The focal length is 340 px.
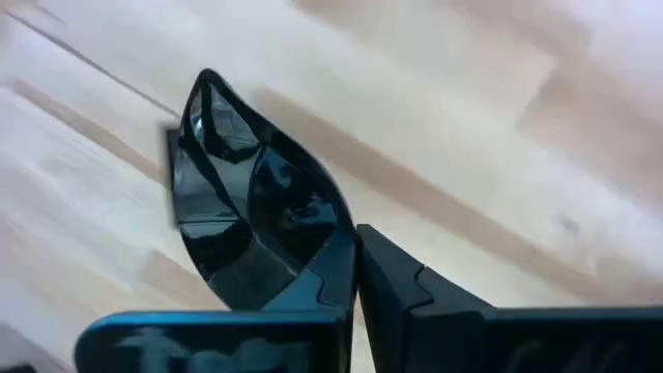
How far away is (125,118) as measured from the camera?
212 mm

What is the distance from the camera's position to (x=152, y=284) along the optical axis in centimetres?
23.2

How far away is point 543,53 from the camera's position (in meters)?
0.160

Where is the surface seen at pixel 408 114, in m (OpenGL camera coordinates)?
(0.042, 0.037, -0.178)

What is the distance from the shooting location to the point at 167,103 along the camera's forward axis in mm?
204

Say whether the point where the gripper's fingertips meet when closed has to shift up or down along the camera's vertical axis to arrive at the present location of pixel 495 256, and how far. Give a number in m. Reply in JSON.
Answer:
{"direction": "down", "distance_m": 0.021}

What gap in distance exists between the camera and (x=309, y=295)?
62mm

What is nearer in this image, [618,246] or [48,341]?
[618,246]

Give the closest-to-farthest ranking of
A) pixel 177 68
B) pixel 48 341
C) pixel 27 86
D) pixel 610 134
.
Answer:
pixel 610 134 < pixel 177 68 < pixel 27 86 < pixel 48 341

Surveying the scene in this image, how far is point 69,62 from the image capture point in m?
0.212

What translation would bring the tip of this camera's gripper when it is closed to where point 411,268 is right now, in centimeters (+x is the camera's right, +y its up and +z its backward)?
(0.8, 0.0, 3.5)

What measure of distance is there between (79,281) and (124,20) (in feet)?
0.609

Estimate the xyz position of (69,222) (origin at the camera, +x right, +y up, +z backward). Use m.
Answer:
(-0.184, -0.027, -0.236)

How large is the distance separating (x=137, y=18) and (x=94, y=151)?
90mm

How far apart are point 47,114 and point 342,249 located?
0.244m

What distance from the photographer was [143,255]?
229mm

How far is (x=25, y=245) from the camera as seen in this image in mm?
247

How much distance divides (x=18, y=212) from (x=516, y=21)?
1.123 feet

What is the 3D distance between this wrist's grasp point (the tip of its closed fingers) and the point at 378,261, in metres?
0.030

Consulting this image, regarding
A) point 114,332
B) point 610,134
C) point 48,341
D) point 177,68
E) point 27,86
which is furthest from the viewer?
point 48,341

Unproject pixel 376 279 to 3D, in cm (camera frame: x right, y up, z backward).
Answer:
(1.1, -2.2, -7.9)

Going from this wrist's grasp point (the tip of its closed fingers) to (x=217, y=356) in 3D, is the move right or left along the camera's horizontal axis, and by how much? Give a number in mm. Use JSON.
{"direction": "left", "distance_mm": 22}

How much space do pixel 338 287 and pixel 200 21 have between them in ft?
0.604

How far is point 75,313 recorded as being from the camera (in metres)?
0.251

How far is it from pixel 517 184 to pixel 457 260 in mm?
52

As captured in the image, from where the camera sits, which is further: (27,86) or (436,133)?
(27,86)

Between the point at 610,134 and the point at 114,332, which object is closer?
the point at 114,332
